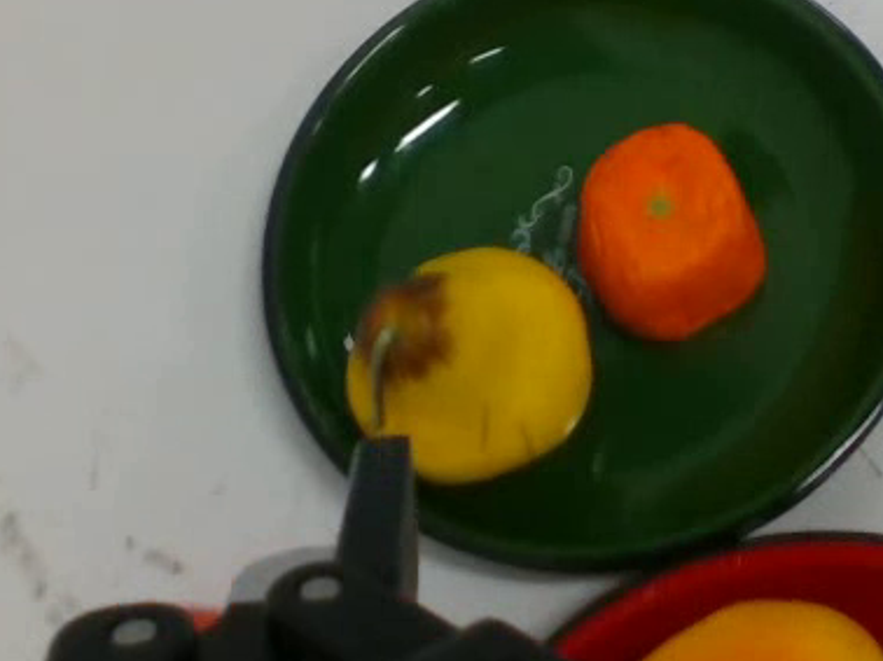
Question: Camera-to-orange range (meters)? Roughly is fine.
Answer: 0.44 meters.

Question: Camera-to-green plate range (meters)? Roughly is fine.
Answer: 0.50 meters.

Question: Camera-to-mango range (meters)? Roughly is fine.
Answer: 0.39 meters.

Question: Camera-to-pear range (meters)? Roughly is fine.
Answer: 0.41 meters.

Question: how wide would u say the pear is
Measure in meters. Roughly is fine.
Answer: 0.08 meters.

